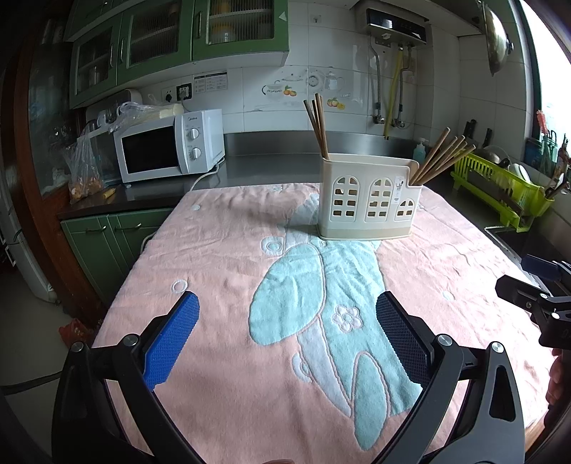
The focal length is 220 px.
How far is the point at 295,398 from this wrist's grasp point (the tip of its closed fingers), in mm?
131

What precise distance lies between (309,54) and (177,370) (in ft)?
4.135

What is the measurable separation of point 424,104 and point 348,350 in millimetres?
1303

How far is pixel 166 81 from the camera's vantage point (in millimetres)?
834

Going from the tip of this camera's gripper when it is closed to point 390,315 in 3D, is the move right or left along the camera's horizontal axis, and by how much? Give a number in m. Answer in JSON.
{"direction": "right", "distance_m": 0.050}

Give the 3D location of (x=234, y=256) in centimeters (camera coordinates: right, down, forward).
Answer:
(-8.7, 4.1, 35.4)

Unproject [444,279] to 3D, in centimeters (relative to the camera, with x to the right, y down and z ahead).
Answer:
(26.0, 8.0, 29.1)

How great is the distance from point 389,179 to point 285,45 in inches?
26.19

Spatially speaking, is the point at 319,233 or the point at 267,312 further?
the point at 319,233

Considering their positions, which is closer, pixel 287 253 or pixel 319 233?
pixel 287 253

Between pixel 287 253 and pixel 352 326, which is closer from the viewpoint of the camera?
pixel 352 326

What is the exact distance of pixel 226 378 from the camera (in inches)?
7.16

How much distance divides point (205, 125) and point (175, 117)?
4.88 inches

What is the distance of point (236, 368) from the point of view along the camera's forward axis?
0.192 meters

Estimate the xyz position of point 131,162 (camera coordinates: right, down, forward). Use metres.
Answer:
(-0.664, -0.290, 0.730)

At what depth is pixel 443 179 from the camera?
84.1 cm

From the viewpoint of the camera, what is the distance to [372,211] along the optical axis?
0.365 m

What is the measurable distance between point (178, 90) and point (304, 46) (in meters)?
0.693

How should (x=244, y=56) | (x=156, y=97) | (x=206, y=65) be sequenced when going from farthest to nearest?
(x=156, y=97) > (x=206, y=65) > (x=244, y=56)

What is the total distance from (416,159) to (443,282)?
95.4 cm

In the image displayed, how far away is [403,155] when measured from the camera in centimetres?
114.1

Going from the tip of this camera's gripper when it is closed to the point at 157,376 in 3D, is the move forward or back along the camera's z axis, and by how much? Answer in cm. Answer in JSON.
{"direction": "back", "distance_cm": 7.3}

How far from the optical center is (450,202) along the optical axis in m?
0.608

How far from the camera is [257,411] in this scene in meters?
0.153

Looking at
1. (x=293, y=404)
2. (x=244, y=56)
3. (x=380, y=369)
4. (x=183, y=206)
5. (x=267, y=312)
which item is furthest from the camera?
(x=244, y=56)

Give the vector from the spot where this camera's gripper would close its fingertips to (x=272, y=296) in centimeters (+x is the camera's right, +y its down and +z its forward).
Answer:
(-2.0, 5.2, 15.3)

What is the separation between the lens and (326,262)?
1.116 feet
